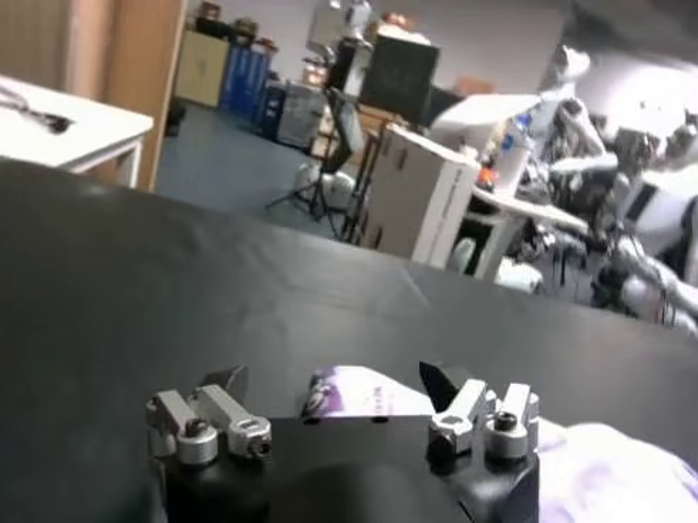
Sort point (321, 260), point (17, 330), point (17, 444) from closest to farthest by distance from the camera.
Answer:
point (17, 444), point (17, 330), point (321, 260)

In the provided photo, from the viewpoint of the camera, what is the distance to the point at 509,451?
15.9 cm

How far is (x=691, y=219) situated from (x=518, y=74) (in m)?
5.316

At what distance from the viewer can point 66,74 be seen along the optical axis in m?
1.599

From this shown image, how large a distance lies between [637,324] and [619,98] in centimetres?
690.5

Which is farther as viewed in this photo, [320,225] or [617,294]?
[320,225]

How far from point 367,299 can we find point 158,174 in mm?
3312

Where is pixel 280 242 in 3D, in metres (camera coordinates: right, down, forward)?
(-0.085, -0.024, 0.570)

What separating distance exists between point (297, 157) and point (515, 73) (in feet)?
10.503

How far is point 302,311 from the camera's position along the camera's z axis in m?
0.425

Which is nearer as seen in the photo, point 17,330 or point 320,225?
point 17,330

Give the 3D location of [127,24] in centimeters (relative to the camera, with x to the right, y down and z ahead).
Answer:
(-95.3, -101.6, 193.1)

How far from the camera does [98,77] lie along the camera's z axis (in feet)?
6.235

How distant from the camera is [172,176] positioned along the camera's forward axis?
11.385 feet

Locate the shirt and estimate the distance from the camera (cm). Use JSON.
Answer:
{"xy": [360, 391], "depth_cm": 27.7}

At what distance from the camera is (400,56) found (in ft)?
7.050

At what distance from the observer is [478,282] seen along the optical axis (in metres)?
0.654

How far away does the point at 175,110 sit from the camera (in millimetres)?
4771
